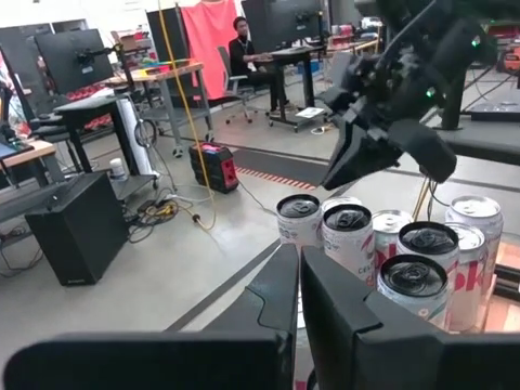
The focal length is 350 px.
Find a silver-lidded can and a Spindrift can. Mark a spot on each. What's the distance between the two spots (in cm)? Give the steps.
Silver-lidded can: pixel (473, 210), depth: about 42.1 cm
Spindrift can: pixel (298, 209), depth: about 42.6 cm
Difference across the image: about 21.2 cm
Depth difference = 42.6 - 42.1 = 0.5 cm
Total distance = sqrt(difference across the image^2 + depth difference^2) = sqrt(21.2^2 + 0.5^2) = 21.2 cm
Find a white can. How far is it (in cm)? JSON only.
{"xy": [466, 298], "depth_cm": 38.7}
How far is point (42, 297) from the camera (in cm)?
222.5
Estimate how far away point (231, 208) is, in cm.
289.1
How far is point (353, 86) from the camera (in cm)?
32.1
